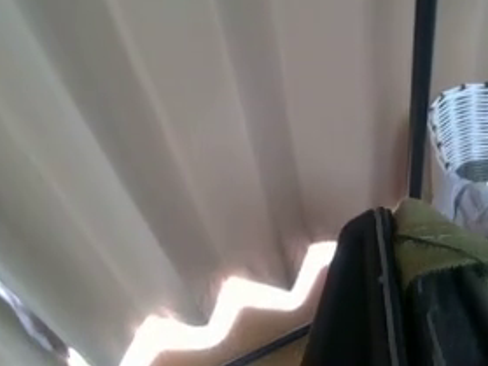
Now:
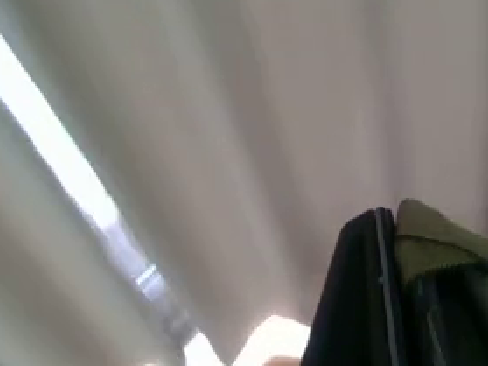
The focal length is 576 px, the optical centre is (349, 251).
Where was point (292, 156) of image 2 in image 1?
[164, 152]
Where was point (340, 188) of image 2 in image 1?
[220, 183]
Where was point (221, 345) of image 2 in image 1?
[98, 355]
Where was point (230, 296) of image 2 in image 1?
[105, 301]
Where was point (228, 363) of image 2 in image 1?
out of view
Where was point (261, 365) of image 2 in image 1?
out of view
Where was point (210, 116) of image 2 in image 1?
[62, 111]
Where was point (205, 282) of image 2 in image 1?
[74, 289]
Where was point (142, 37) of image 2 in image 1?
out of view
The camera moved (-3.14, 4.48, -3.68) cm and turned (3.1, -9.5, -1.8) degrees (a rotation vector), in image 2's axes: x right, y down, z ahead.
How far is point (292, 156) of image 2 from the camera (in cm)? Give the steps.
Match in image 1: (164, 152)
Lens distortion: small
Corrected for the turn = (164, 152) rotated by (-3.1, 9.5, 1.8) degrees = (268, 183)
Disparity in y = 183 - 156 = 27 px
Pixels from centre = 183 - 251 = -68 px
Depth = (focal length * move down - pixels from centre * move ahead) / disparity = (576 * 4.48 - (-68) * (-3.68)) / 27 = (2580.48 - 250.24) / 27 = 2330.24 / 27 = 86.3 cm
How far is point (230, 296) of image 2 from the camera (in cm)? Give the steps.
Match in image 1: (105, 301)
Lens distortion: small
Corrected for the turn = (105, 301) rotated by (-3.1, 9.5, 1.8) degrees = (208, 323)
Disparity in y = 323 - 296 = 27 px
Pixels from centre = 323 - 251 = 72 px
Depth = (focal length * move down - pixels from centre * move ahead) / disparity = (576 * 4.48 - 72 * (-3.68)) / 27 = (2580.48 - (-264.96)) / 27 = 2845.44 / 27 = 105.4 cm
